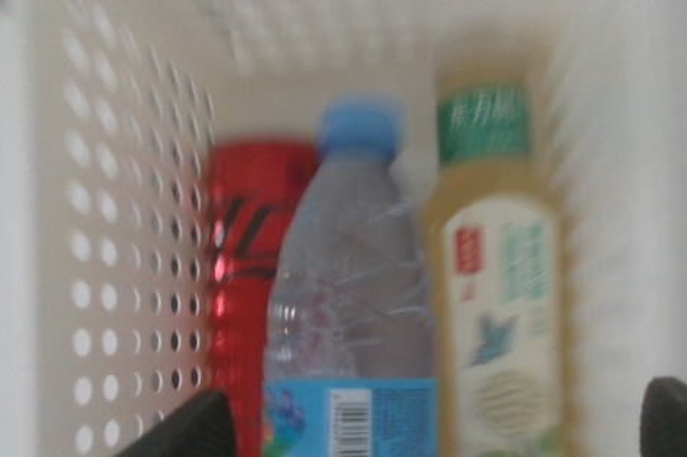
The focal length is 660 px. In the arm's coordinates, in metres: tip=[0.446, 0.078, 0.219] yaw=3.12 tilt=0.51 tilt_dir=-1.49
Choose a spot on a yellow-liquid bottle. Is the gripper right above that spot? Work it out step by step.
Yellow-liquid bottle: pixel (501, 337)
Where the gripper would land: (455, 386)
Gap right in the picture ≈ 0.018 m
Gap up in the picture ≈ 0.016 m
Picture right, in the arm's axes = (cos(yaw), sin(yaw)) = (cos(3.12), sin(3.12)) = (-1.000, 0.022)
Picture up, in the arm's axes = (-sin(yaw), cos(yaw)) = (-0.022, -1.000)
Move = gap right × picture right + gap up × picture up = 0.018 × (-1.000, 0.022) + 0.016 × (-0.022, -1.000) = (-0.018, -0.016) m
Goal = tip + move = (0.446, 0.078) + (-0.018, -0.016) = (0.428, 0.062) m
Length of the move = √((-0.018)² + (-0.016)²) = 0.024 m
Lined up (within 0.02 m)? 0.024 ≥ 0.02, so no
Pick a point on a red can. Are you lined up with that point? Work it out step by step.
Red can: pixel (248, 322)
Where the gripper would land: (455, 386)
Gap right in the picture ≈ -0.089 m
Gap up in the picture ≈ 0.029 m
Picture right, in the arm's axes = (cos(yaw), sin(yaw)) = (cos(3.12), sin(3.12)) = (-1.000, 0.022)
Picture up, in the arm's axes = (-sin(yaw), cos(yaw)) = (-0.022, -1.000)
Move = gap right × picture right + gap up × picture up = -0.089 × (-1.000, 0.022) + 0.029 × (-0.022, -1.000) = (0.088, -0.031) m
Goal = tip + move = (0.446, 0.078) + (0.088, -0.031) = (0.534, 0.047) m
Length of the move = √(0.088² + (-0.031)²) = 0.093 m
Lined up (within 0.02 m)? 0.093 ≥ 0.02, so no
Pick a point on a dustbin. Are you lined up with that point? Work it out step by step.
Dustbin: pixel (122, 264)
Where the gripper would land: (455, 386)
Gap right in the picture ≈ -0.123 m
Gap up in the picture ≈ 0.051 m
Picture right, in the arm's axes = (cos(yaw), sin(yaw)) = (cos(3.12), sin(3.12)) = (-1.000, 0.022)
Picture up, in the arm's axes = (-sin(yaw), cos(yaw)) = (-0.022, -1.000)
Move = gap right × picture right + gap up × picture up = -0.123 × (-1.000, 0.022) + 0.051 × (-0.022, -1.000) = (0.122, -0.054) m
Goal = tip + move = (0.446, 0.078) + (0.122, -0.054) = (0.568, 0.024) m
Length of the move = √(0.122² + (-0.054)²) = 0.133 m
Lined up (within 0.02 m)? 0.133 ≥ 0.02, so no
